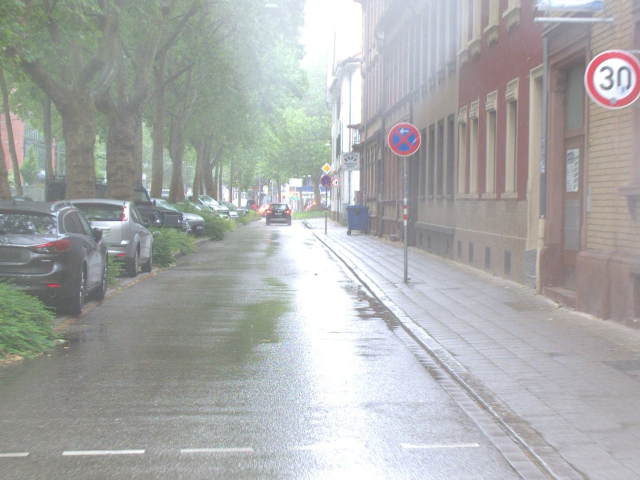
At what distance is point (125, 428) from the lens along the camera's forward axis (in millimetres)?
10942

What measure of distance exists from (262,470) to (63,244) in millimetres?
10567

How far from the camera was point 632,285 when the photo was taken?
17.8 m

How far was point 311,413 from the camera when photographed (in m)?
11.8

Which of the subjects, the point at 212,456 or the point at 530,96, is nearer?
the point at 212,456

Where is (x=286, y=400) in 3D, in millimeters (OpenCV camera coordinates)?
(-276, 1313, 12567)

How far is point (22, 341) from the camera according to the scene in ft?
50.9

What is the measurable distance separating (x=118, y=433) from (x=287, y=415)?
1534 mm

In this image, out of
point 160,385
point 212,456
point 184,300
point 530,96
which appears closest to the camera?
point 212,456

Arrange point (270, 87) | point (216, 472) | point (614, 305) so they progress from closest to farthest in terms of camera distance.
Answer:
point (216, 472)
point (614, 305)
point (270, 87)

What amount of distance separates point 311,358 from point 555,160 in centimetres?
1023

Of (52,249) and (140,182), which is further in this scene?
(140,182)

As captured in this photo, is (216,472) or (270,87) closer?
(216,472)

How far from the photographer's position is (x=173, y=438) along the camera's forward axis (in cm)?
1043

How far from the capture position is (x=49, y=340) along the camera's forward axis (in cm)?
1602

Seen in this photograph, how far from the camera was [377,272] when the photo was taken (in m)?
32.5

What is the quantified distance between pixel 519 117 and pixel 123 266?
7.78 metres

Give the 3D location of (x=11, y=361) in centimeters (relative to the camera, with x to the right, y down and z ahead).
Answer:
(-302, 118, 1489)

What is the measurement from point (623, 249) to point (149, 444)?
32.3 ft

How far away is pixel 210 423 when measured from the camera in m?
11.1

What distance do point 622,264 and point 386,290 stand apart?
941 centimetres

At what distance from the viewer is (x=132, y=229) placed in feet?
94.9

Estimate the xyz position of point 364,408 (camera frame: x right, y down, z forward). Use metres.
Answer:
(0.34, 1.30, 11.83)
